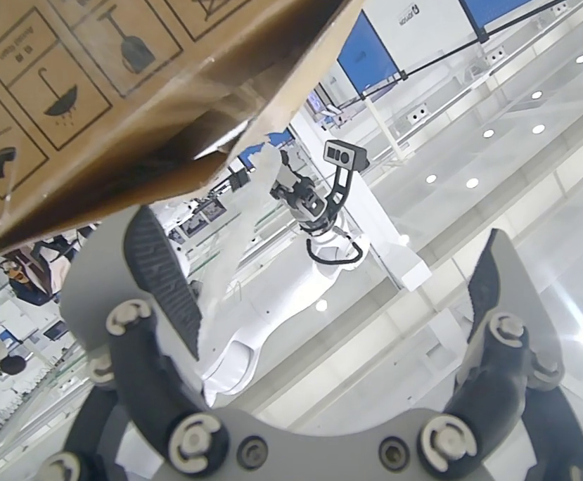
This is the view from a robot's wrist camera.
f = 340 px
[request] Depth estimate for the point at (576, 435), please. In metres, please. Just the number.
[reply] 0.065
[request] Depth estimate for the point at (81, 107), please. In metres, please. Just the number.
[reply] 0.142
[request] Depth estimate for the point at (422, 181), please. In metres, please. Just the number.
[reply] 6.948
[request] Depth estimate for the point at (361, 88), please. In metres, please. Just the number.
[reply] 4.615
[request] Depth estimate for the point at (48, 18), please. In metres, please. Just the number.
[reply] 0.130
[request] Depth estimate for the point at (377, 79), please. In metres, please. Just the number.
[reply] 4.236
